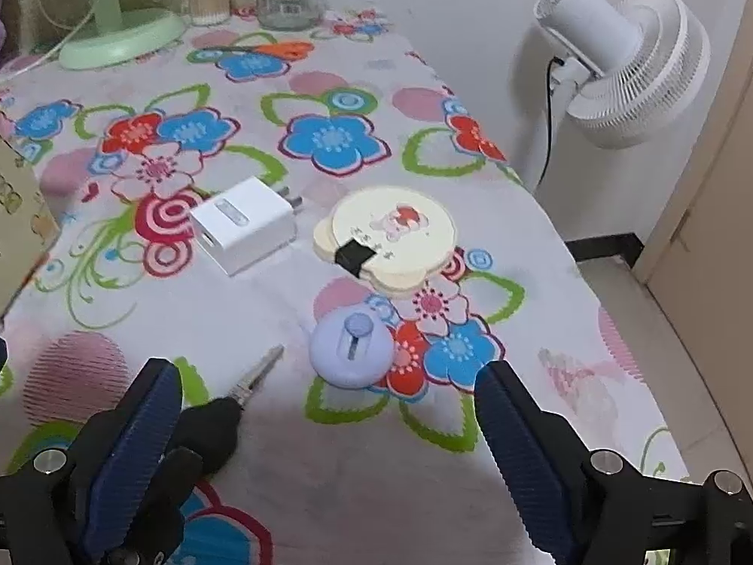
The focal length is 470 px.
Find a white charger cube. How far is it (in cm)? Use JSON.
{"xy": [245, 234], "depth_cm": 23.3}
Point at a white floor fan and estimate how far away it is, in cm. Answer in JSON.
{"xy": [625, 61], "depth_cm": 53.2}
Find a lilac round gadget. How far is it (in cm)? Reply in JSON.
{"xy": [352, 349], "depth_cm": 20.1}
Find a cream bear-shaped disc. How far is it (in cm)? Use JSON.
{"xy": [391, 238], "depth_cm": 25.2}
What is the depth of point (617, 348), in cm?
20.5
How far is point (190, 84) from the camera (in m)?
0.415
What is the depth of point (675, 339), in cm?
101.6
